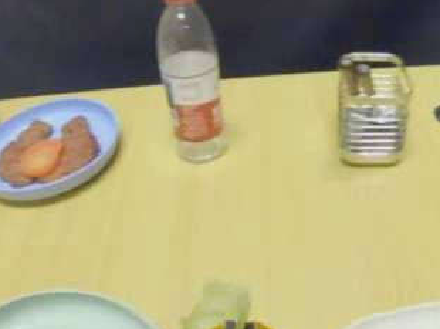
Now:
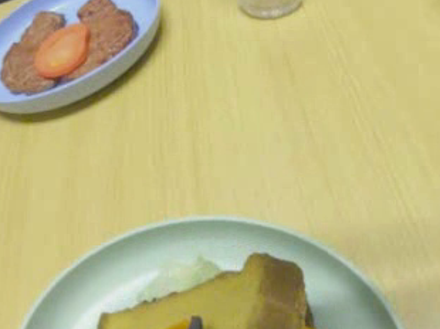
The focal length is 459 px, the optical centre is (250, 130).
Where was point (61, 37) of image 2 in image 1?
[43, 147]
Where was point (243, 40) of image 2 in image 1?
[170, 176]
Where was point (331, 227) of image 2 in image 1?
[173, 320]
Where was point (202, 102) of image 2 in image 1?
[123, 217]
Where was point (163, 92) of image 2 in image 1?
[101, 205]
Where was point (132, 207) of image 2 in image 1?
[55, 280]
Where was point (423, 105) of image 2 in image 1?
[274, 245]
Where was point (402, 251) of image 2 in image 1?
out of view
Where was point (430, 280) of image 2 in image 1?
out of view
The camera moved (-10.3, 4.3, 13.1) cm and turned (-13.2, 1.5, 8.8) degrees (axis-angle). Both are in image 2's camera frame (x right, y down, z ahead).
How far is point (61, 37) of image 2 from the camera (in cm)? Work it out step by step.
In image 1: (43, 147)
Lens distortion: too large to triangulate
Depth ~ 40.5 cm
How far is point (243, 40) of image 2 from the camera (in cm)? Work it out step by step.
In image 1: (170, 176)
Lens distortion: too large to triangulate
Depth ~ 40.8 cm
